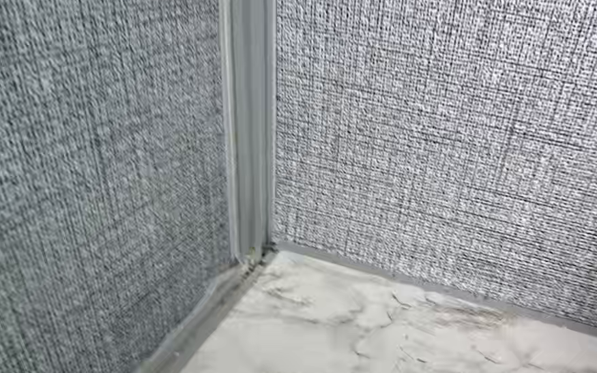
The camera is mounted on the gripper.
1. How much further away from here is pixel column 350, row 151 than pixel column 555, row 194? Use centimeters. Reply in plain English.
The distance from the camera to pixel column 350, row 151 exceeds that to pixel column 555, row 194 by 8.6 cm.
2. closer to camera: pixel column 546, row 327 or pixel column 280, row 24? Reply in plain English.
The nearer to the camera, of pixel column 546, row 327 and pixel column 280, row 24, is pixel column 546, row 327.
3. What's the 3D distance pixel column 424, row 296 to pixel column 350, row 151? Use centimeters. Reply in plain English.
In the real scene, pixel column 424, row 296 and pixel column 350, row 151 are separated by 18.2 cm, point to point.
4. How far into the scene is pixel column 424, row 296, counting from the camera? Use centimeters. Reply in plain English.
The range from the camera to pixel column 424, row 296 is 50.1 cm.
5. What's the depth of pixel column 192, row 80 in this frame? Use centimeters. Reply in plain English.
The distance from the camera to pixel column 192, row 80 comes out to 48.9 cm.
6. Pixel column 488, row 228 is how far from the camera? Use centimeters. Reply in plain English.
Pixel column 488, row 228 lies at roughly 51.2 cm from the camera.
7. What's the as-the-crow-flies distance from pixel column 280, row 24 to pixel column 546, row 327? Use centimeters. Reply in plain English.
In the real scene, pixel column 280, row 24 and pixel column 546, row 327 are separated by 42.7 cm, point to point.
